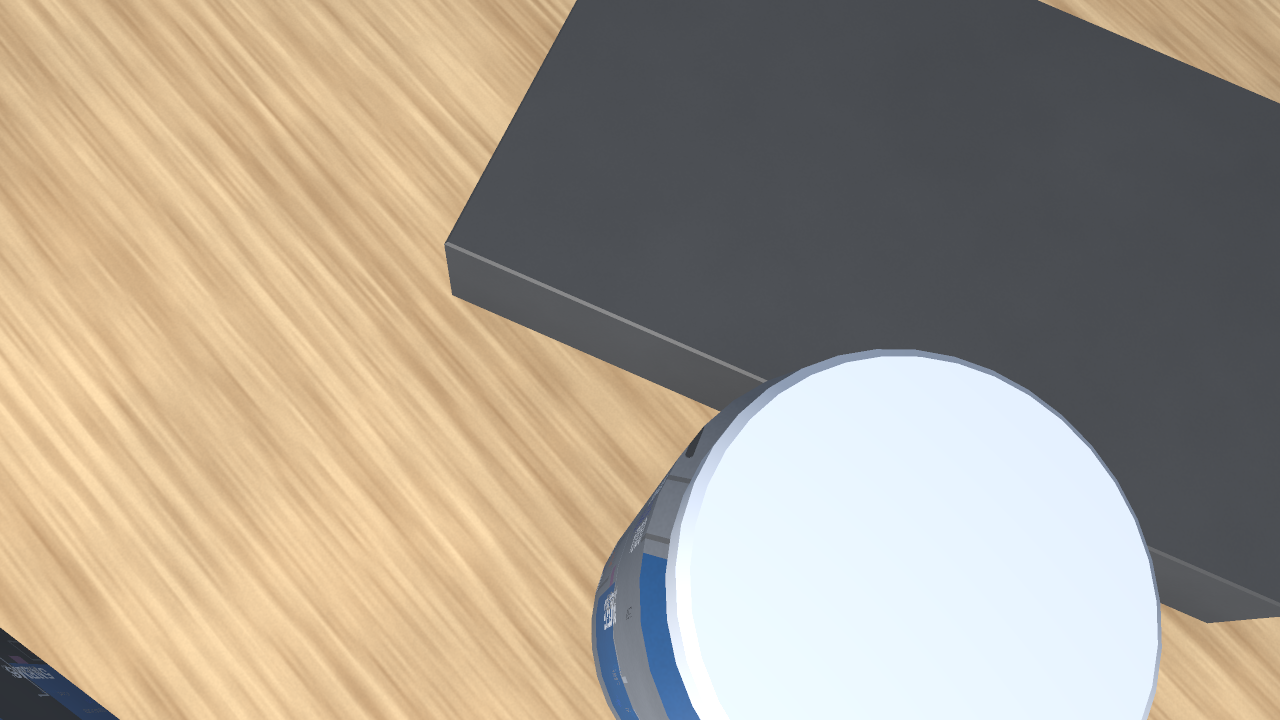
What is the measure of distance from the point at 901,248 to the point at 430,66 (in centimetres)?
17.0

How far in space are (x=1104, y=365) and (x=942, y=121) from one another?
8.9 cm

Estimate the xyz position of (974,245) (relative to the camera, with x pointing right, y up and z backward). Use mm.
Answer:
(100, 34, -295)

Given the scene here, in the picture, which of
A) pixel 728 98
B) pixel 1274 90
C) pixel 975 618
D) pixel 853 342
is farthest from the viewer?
pixel 1274 90

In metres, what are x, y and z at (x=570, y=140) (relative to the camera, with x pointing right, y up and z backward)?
(-0.020, 0.065, -0.289)

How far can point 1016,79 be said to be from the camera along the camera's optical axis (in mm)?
316

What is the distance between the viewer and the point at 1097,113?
31.6 centimetres

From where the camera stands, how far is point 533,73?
1.118ft

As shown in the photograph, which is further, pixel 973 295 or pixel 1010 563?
pixel 973 295

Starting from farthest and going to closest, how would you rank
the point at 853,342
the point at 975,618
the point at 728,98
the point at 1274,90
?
1. the point at 1274,90
2. the point at 728,98
3. the point at 853,342
4. the point at 975,618

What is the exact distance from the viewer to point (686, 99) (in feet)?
0.98

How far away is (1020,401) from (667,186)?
14.3 centimetres

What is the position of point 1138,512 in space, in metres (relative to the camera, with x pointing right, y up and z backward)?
(0.139, -0.043, -0.274)

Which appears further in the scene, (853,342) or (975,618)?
(853,342)

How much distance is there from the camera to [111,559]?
275 millimetres

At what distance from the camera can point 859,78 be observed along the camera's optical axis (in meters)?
0.31

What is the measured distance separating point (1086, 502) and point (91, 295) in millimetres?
279

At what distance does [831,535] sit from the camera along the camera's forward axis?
15.9 centimetres

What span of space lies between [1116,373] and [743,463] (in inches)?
6.92

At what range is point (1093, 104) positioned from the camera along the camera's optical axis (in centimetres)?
31.7

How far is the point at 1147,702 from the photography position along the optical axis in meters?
0.16

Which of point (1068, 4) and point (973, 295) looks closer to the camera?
point (973, 295)
